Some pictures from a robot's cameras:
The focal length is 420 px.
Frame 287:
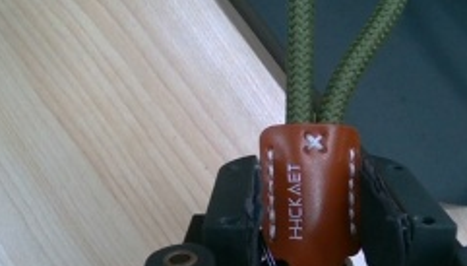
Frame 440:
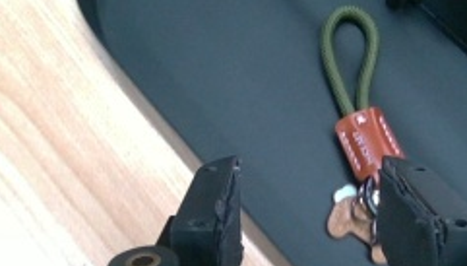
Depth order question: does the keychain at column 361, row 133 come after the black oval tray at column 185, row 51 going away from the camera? No.
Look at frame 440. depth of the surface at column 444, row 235 68mm.
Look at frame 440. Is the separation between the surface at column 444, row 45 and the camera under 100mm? No.
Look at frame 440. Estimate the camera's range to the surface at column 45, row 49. 253mm.
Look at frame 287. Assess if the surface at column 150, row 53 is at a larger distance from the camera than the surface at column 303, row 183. Yes.
